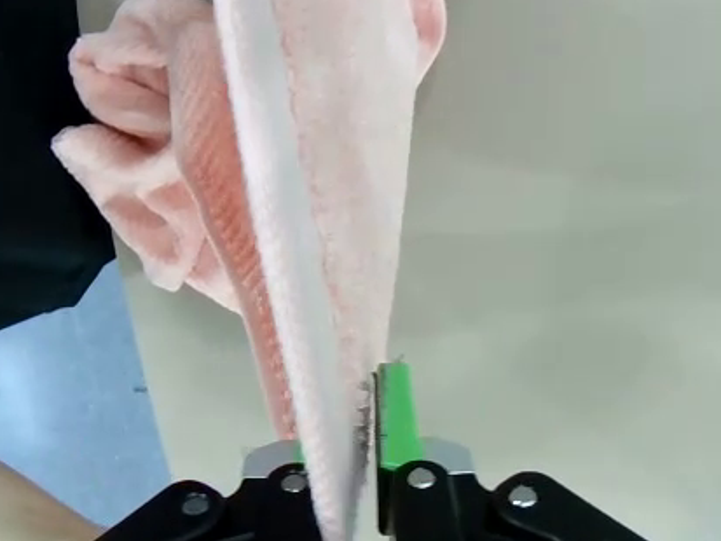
Estimate depth: pixel (531, 426). Measure in m.
About 0.538 metres
Has pixel (30, 203) got more than 1 metre of space between it and the camera? Return a boolean.
False
Looking at this photo, what's the depth of pixel (666, 255), in m?
About 0.471 metres
how about pixel (423, 332), is it farther than 1 metre from the camera
Return a boolean.
False
Of pixel (557, 27) and pixel (540, 414), which lies nearer to the camera?
Pixel (557, 27)
